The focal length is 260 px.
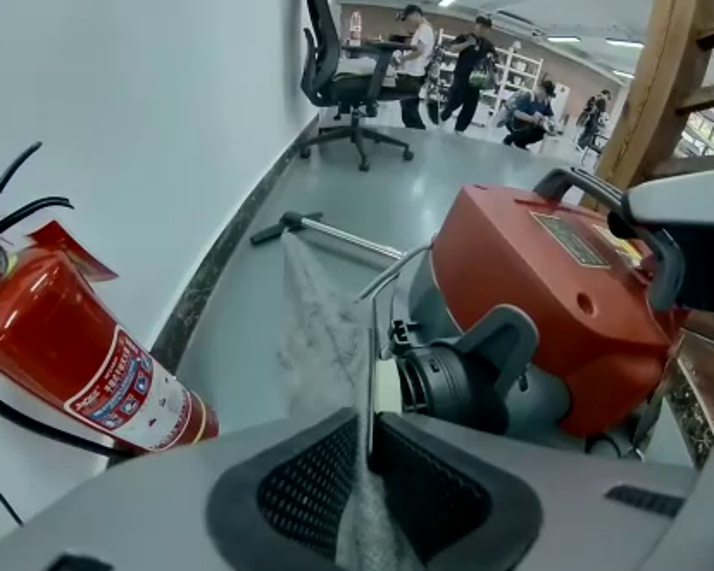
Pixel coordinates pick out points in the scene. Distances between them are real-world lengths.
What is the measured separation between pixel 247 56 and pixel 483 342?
3.413ft

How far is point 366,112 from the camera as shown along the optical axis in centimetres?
138.6

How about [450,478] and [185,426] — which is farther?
[185,426]

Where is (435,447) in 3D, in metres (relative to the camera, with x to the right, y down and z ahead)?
(0.026, 0.054, 0.075)

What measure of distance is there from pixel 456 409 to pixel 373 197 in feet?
3.592

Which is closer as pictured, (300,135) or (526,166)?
(300,135)

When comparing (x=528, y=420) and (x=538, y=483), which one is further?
(x=528, y=420)

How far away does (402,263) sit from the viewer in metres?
0.244

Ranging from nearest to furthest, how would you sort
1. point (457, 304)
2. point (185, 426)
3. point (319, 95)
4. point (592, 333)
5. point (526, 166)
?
1. point (592, 333)
2. point (457, 304)
3. point (185, 426)
4. point (319, 95)
5. point (526, 166)

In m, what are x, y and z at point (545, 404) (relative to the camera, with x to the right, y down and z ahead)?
(0.104, 0.066, 0.117)

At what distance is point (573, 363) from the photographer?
10.8 cm

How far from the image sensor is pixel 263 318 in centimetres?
60.7

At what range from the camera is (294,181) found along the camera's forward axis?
1.180 m

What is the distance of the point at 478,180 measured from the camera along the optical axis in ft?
4.648

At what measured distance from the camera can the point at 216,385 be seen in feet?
1.567

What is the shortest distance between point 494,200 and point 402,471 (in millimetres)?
173

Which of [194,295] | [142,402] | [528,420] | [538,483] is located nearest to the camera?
[538,483]

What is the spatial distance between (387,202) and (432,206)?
0.663 ft

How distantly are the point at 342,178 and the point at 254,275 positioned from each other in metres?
0.766

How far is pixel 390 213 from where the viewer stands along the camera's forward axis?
1026mm

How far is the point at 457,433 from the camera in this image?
8.1cm

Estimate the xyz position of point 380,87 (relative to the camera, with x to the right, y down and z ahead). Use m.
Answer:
(0.105, -0.951, 1.067)

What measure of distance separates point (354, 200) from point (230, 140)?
0.544 meters
